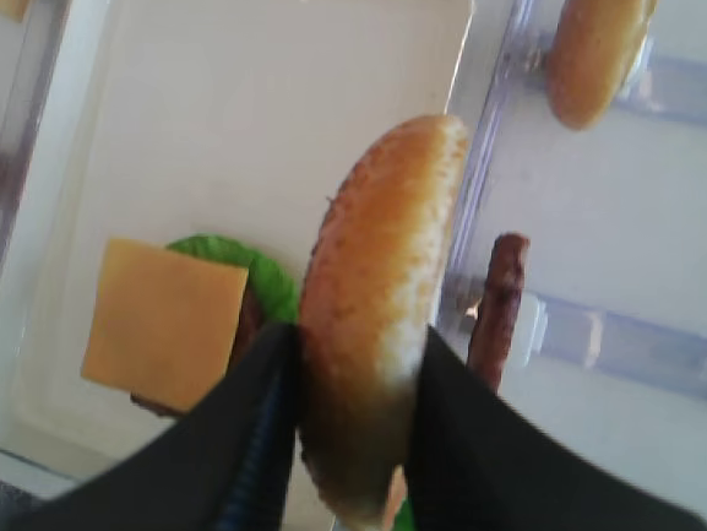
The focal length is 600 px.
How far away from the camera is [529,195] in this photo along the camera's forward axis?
34.7 cm

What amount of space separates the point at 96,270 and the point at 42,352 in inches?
2.78

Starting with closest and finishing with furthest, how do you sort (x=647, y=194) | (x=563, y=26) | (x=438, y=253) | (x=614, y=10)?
1. (x=438, y=253)
2. (x=614, y=10)
3. (x=563, y=26)
4. (x=647, y=194)

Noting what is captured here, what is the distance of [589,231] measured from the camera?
34.0cm

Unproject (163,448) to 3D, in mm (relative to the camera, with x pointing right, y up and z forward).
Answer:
(-24, -23, 75)

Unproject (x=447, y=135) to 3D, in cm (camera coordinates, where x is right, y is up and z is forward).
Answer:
(1.8, 2.5, 11.5)

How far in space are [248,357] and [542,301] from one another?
274mm

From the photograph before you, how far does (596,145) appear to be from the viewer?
0.338 m

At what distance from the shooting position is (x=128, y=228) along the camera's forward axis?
0.397 metres

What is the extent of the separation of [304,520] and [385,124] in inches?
9.76

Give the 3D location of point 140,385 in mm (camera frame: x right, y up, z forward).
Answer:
(-122, -68, 345)

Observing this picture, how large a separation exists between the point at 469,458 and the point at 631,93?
318mm

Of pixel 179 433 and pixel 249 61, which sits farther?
pixel 249 61

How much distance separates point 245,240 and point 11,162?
175 mm

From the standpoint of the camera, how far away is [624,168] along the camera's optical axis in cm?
33.5

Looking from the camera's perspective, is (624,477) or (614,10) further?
(624,477)

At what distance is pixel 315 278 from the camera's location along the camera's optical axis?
0.108 m

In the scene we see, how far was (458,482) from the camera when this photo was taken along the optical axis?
0.236 feet

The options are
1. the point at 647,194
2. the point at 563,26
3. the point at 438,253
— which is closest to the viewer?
the point at 438,253

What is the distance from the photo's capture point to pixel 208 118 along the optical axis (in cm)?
38.5

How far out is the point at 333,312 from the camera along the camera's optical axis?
0.328 ft

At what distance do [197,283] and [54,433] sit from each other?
17.9cm
